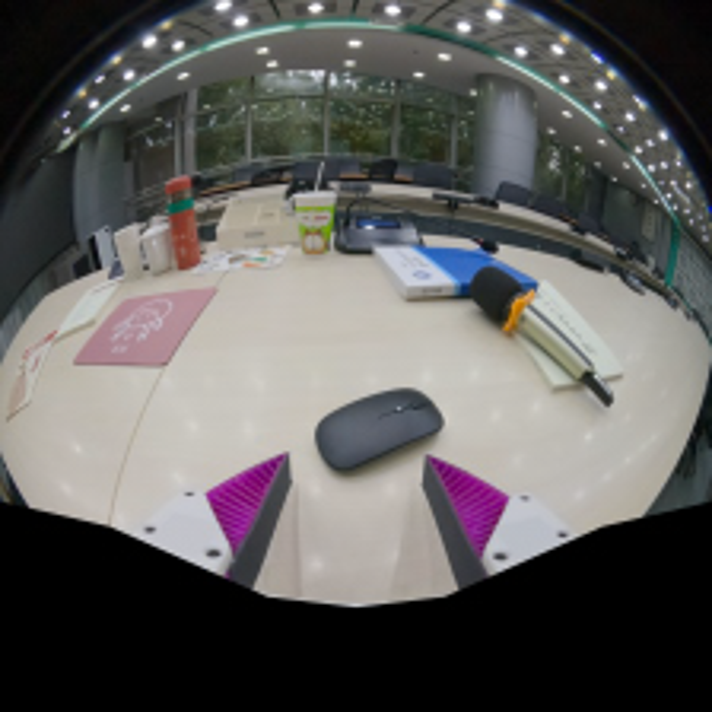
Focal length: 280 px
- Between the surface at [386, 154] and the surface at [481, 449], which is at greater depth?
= surface at [386, 154]
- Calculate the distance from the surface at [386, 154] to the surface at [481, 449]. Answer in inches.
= 219.8
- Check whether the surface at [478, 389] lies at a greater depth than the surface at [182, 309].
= nope
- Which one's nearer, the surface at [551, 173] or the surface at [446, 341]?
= surface at [446, 341]
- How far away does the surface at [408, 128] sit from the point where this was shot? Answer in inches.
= 153.0
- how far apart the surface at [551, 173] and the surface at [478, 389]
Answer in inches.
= 270.7
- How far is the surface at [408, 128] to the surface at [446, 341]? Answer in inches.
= 222.0
